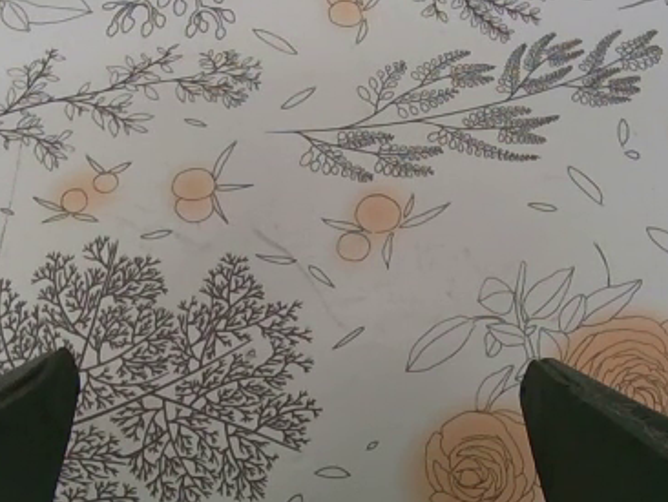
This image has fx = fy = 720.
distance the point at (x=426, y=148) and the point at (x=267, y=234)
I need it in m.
0.048 metres

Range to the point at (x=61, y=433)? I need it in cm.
13.8 centimetres

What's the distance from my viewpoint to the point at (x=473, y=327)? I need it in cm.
17.7 centimetres

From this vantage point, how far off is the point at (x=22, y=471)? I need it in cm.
12.0 centimetres

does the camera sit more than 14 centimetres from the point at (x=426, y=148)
Yes

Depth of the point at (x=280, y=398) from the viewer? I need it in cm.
16.8 centimetres

